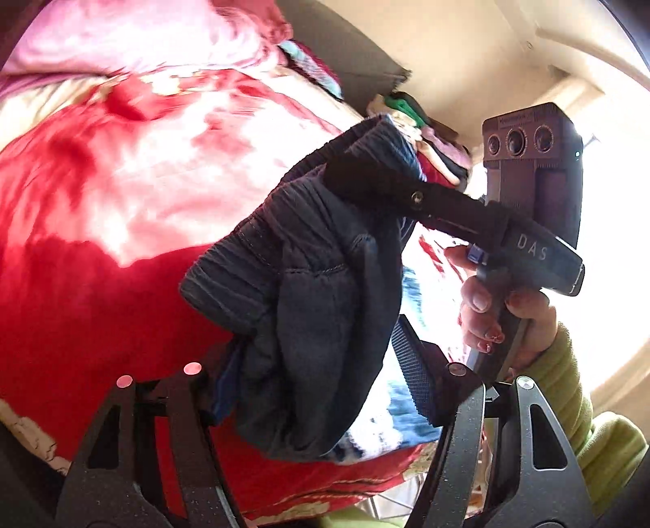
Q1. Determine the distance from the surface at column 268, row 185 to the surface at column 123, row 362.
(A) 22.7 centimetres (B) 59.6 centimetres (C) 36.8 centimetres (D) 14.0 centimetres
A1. (A)

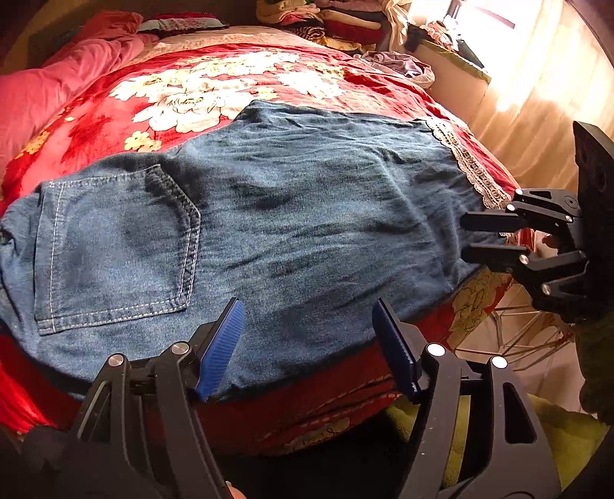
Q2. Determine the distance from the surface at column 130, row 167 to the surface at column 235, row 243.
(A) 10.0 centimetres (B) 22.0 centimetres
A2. (A)

